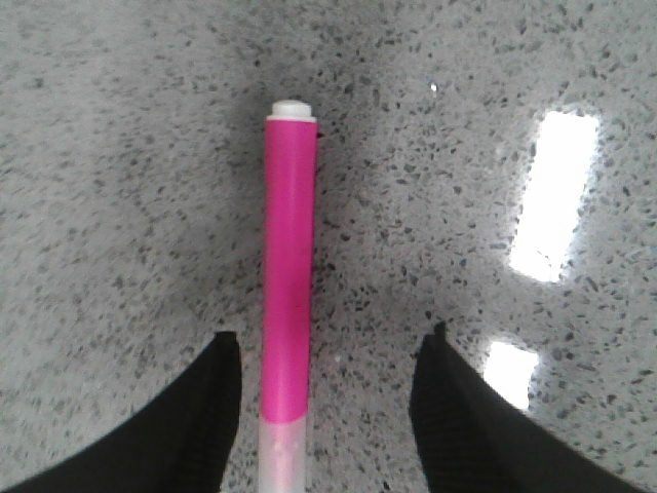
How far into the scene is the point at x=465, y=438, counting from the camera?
Roughly 82 mm from the viewpoint.

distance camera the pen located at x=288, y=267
Approximately 157 mm.

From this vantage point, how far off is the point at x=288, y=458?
Close to 175 mm.

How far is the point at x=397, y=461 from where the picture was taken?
172 mm, roughly.

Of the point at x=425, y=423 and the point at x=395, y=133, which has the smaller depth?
The point at x=425, y=423, by the look of it.

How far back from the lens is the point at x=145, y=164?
About 178 mm.

